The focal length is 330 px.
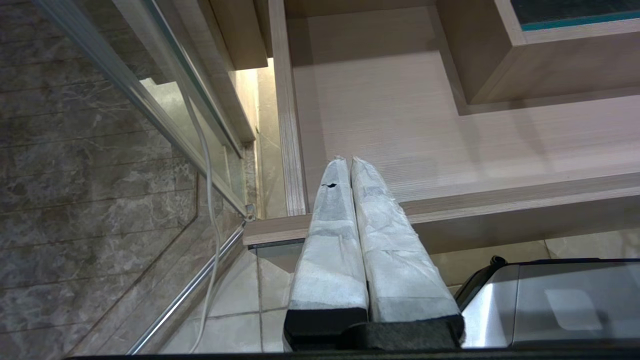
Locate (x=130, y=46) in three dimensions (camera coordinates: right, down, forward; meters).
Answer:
(-0.162, -0.121, 0.274)

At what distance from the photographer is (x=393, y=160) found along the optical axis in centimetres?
43.9

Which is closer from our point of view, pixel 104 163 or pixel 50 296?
pixel 50 296

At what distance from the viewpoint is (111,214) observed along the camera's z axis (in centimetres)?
65.1

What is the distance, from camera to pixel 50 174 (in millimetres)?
691

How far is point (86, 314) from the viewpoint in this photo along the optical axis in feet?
1.926

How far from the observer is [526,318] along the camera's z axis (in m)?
0.382

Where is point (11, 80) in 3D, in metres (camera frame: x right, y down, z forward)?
(-0.757, -0.262, 0.786)

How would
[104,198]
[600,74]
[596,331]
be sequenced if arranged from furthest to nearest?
[104,198] → [600,74] → [596,331]

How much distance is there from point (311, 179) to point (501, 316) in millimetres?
286

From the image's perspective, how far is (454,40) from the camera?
0.477m

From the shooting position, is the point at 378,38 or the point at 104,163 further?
the point at 104,163

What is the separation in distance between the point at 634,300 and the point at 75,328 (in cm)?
85.5

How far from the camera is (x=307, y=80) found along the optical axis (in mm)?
481

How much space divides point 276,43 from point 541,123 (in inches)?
15.18

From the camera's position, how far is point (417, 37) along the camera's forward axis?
1.659 feet

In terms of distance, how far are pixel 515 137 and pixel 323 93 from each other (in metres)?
0.281

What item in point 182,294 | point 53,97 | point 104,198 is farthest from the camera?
point 53,97

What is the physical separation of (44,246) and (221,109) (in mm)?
461

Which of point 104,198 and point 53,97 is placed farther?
point 53,97

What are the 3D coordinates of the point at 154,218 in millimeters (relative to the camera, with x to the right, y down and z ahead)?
(-334, 64, 647)

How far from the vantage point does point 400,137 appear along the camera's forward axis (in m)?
0.450

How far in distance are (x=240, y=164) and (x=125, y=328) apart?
36.5 centimetres
